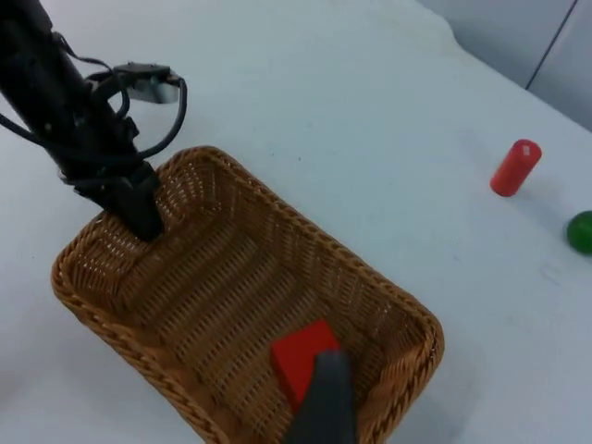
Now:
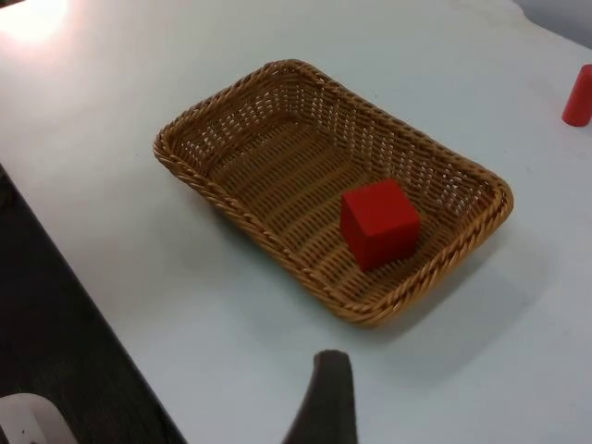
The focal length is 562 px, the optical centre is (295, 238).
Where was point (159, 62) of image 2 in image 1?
hidden
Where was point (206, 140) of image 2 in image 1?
[114, 250]
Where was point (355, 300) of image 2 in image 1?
out of view
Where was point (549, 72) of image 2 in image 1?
[478, 120]
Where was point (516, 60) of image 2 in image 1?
[444, 104]
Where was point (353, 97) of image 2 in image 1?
[276, 201]
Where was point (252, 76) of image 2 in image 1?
[161, 171]
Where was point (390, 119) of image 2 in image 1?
[317, 234]
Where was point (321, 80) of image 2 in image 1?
[240, 178]
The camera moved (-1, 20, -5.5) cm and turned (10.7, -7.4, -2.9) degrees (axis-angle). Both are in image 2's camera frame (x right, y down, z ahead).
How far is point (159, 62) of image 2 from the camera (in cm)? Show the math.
In image 1: hidden, so can't triangulate
Depth ≈ 72.3 cm
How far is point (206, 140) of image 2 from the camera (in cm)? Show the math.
In image 1: (114, 250)
Lens distortion: small
With the camera's turn undone = (114, 250) rotated by (-10.7, 7.4, 2.9) degrees = (186, 347)
Shift in y = 347 − 140 = 207 px
Pixels from centre = 347 − 238 = 109 px
Depth = (focal length × move down − pixels from centre × move ahead) / shift = (562 × 20 − 109 × (-5.5)) / 207 = (11240 − (-599.5)) / 207 = 11839.5 / 207 = 57.2 cm
